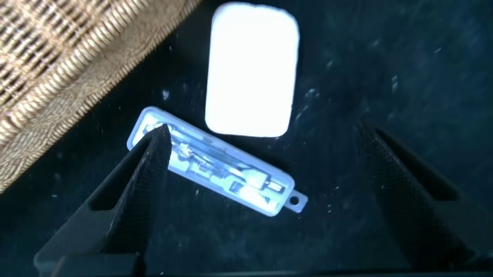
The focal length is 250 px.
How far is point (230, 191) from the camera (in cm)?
19.0
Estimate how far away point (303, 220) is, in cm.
21.3
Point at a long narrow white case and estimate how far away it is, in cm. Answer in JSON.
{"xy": [224, 173], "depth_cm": 18.7}
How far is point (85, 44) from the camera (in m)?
0.110
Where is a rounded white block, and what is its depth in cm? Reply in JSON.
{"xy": [253, 71], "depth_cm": 16.7}
